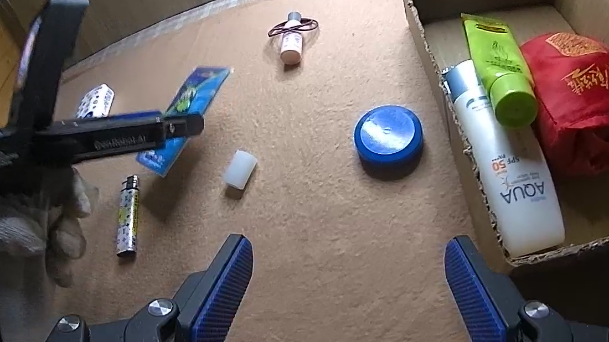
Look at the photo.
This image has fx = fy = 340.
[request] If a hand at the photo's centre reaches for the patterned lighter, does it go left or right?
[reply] left
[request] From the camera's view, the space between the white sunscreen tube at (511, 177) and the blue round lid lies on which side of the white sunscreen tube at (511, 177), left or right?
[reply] left
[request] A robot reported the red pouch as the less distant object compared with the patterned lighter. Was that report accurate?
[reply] yes
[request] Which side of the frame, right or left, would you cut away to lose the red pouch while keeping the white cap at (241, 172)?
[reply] right
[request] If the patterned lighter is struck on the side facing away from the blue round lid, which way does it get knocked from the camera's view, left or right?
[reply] right
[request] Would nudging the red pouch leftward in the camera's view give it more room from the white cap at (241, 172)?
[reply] no
